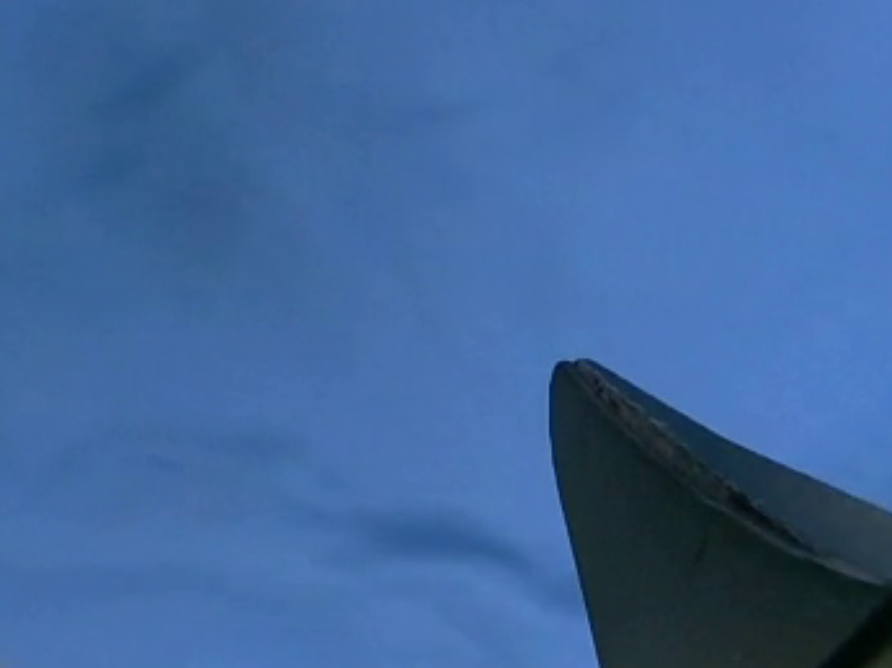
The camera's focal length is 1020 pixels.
Give the depth of the blue cloth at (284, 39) relative to the camera. I need it in millimetres. Reply in plain English.
From the viewpoint of this photo, the blue cloth is 259 mm away.
